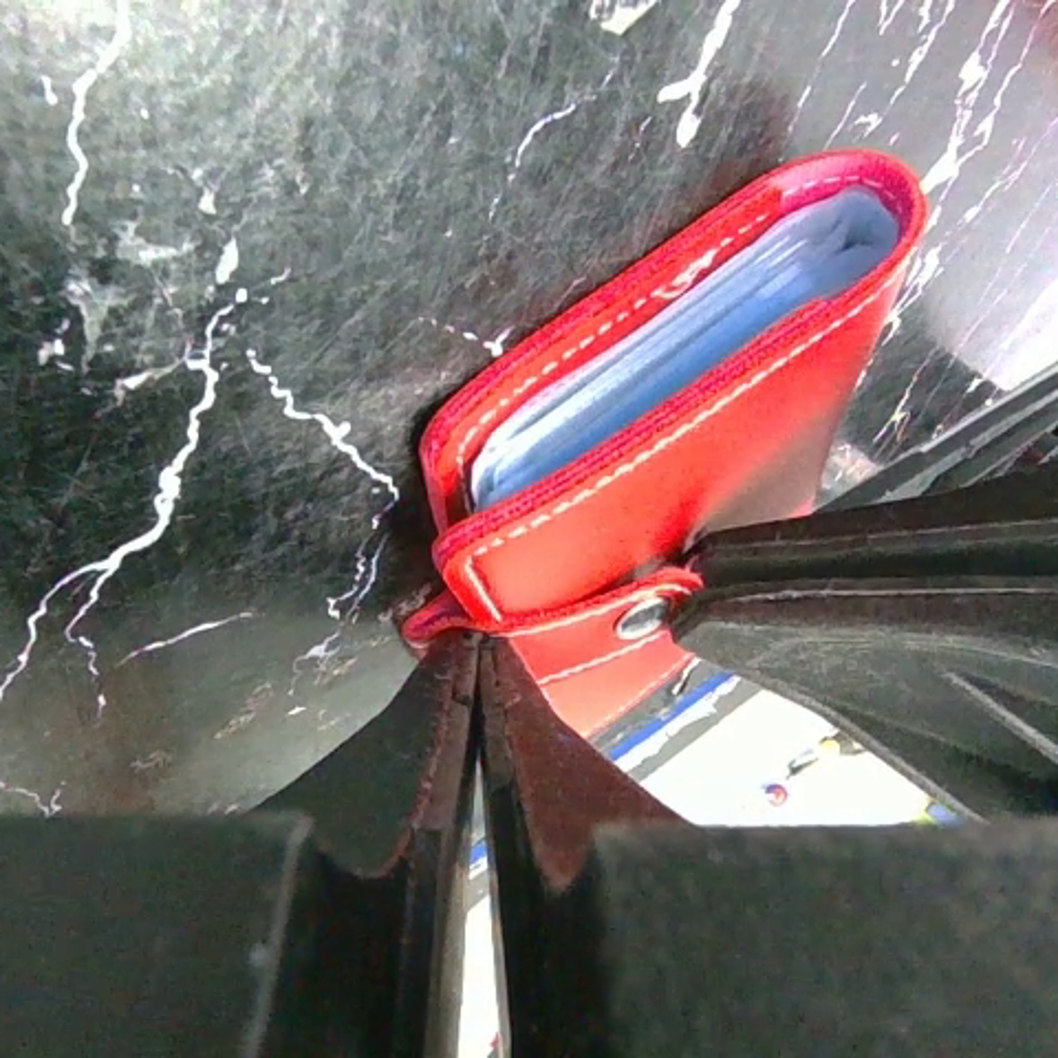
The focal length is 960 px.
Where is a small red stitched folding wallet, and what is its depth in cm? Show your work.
Position in the image: (677, 386)
Edges: (486, 631), (869, 153)
Apparent size = √((869 - 486)² + (631 - 153)²) = 613 px
Actual size ≈ 8.1 cm
Distance = focal length · actual size / apparent size = 960 · 8.1 / 613 = 12.7 cm
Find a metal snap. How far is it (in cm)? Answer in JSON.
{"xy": [644, 618], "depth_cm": 15.3}
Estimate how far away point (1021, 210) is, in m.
0.20
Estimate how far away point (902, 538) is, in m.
0.14
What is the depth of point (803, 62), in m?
0.11
